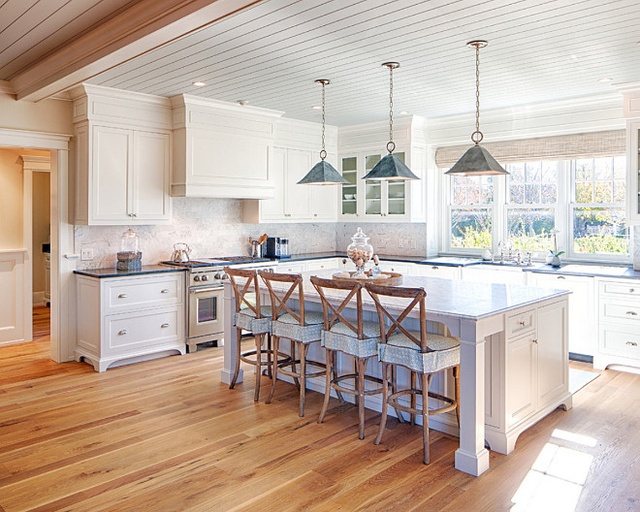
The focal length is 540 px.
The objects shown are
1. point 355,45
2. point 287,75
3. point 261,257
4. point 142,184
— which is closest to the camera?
point 355,45

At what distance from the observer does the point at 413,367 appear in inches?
119

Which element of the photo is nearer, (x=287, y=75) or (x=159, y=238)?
(x=287, y=75)

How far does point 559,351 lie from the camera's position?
3.68 meters

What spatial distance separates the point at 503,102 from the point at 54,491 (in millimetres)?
5044

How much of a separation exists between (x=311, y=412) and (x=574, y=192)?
12.6 feet

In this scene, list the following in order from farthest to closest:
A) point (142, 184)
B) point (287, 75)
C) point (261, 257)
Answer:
point (261, 257)
point (142, 184)
point (287, 75)

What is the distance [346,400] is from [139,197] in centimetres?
286

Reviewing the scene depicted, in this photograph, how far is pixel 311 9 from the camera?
3.08 m

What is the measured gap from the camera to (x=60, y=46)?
3.79m

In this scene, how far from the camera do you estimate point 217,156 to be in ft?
18.5

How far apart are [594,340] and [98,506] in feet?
14.1

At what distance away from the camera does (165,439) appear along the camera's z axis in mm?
3348

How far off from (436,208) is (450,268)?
3.72ft

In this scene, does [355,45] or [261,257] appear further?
[261,257]

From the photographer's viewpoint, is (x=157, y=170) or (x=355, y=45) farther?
(x=157, y=170)

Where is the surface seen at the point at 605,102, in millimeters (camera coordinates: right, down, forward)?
(2737, -1473, 5180)

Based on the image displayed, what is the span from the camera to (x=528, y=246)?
612cm

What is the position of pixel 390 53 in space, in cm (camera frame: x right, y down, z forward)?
(51, -146, 390)

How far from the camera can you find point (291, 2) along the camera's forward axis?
298cm

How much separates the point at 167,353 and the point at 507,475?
355cm

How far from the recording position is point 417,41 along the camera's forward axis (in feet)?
11.9

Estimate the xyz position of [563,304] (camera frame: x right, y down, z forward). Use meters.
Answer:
(1.67, 0.33, 3.69)
